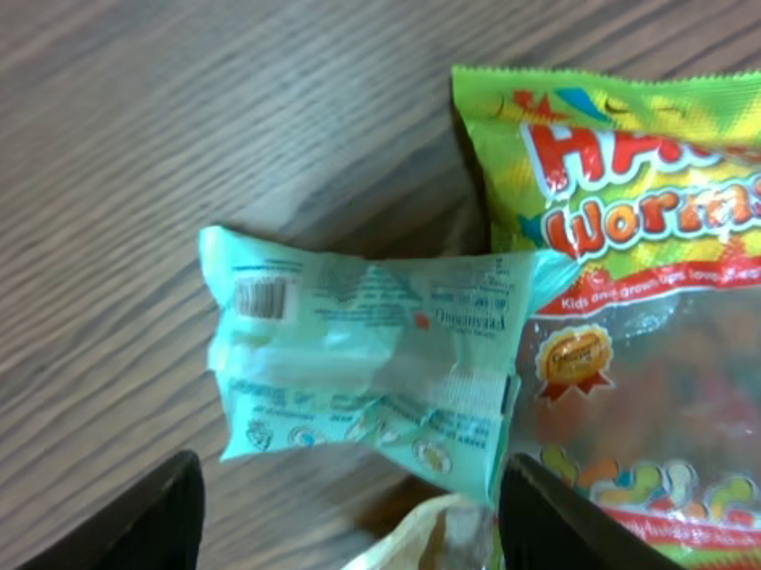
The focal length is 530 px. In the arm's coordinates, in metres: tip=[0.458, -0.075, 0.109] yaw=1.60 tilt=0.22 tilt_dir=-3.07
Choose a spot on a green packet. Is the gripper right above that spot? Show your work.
Green packet: at (365, 346)
Where the gripper would land: (352, 351)
Offset right in the picture ≈ 0.004 m
Offset up in the picture ≈ 0.001 m
Picture right, in the arm's axes = (cos(yaw), sin(yaw)) = (cos(1.60), sin(1.60)) = (-0.029, 1.000)
Picture up, in the arm's axes = (-sin(yaw), cos(yaw)) = (-1.000, -0.029)
Move = offset right × picture right + offset up × picture up = 0.004 × (-0.029, 1.000) + 0.001 × (-1.000, -0.029) = (-0.001, 0.004) m
Goal = tip + move = (0.458, -0.075) + (-0.001, 0.004) = (0.457, -0.071) m
Distance to move = √((-0.001)² + 0.004²) = 0.004 m
Lined up (within 0.02 m)? 0.004 < 0.02, so yes
